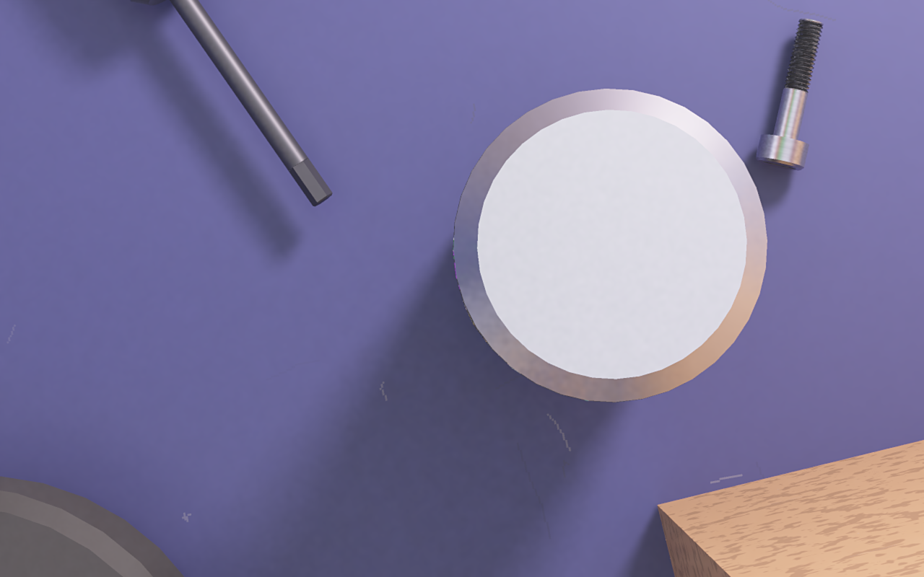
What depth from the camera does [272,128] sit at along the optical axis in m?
0.452

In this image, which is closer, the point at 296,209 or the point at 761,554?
the point at 761,554

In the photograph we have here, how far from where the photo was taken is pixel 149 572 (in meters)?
0.433

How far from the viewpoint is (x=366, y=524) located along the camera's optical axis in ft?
1.522

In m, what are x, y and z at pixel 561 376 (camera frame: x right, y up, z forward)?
(0.017, -0.015, 0.332)

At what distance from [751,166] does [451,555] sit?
0.377 ft

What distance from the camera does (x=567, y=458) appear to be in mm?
464

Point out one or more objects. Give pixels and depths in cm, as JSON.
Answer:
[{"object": "bolt", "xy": [792, 103], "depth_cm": 45.7}]

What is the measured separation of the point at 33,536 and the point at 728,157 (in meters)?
0.184

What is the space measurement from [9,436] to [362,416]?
0.083 metres

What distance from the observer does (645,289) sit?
0.331 metres

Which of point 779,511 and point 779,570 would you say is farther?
point 779,511

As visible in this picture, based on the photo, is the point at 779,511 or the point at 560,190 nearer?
the point at 560,190

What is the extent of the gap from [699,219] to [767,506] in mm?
102

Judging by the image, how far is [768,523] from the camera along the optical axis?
0.387 m

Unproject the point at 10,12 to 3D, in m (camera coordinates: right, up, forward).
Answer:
(-0.106, 0.065, 0.466)

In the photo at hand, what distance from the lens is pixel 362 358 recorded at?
1.525 feet

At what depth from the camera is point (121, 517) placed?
0.464 meters
